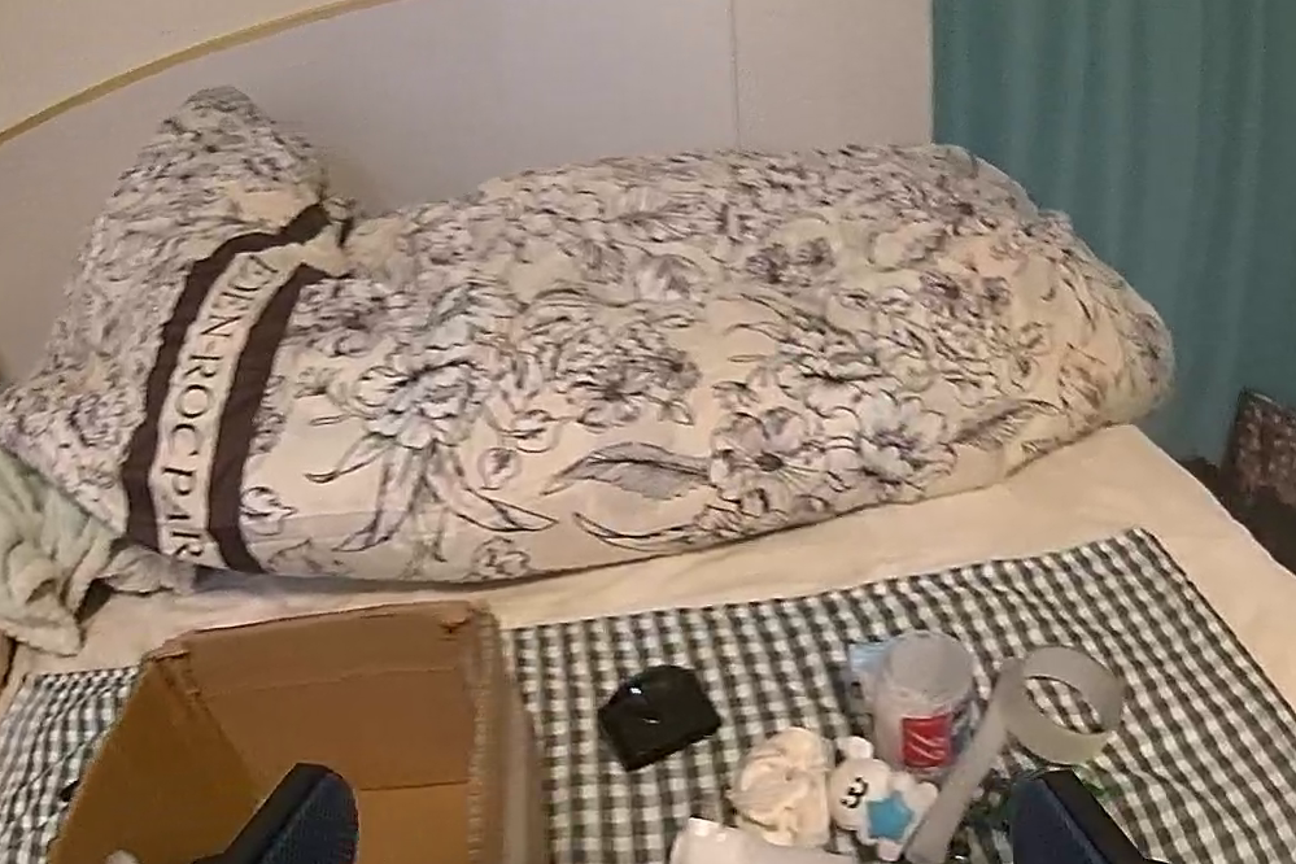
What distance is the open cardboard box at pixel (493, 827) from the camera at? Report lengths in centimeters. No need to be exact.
31 cm

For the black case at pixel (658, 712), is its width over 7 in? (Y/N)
N

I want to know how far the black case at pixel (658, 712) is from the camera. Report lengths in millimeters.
511 mm

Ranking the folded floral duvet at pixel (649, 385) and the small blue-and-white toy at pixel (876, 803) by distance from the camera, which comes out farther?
the folded floral duvet

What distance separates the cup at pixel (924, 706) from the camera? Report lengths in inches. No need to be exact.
17 in

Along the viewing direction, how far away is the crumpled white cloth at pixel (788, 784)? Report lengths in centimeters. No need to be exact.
45 cm

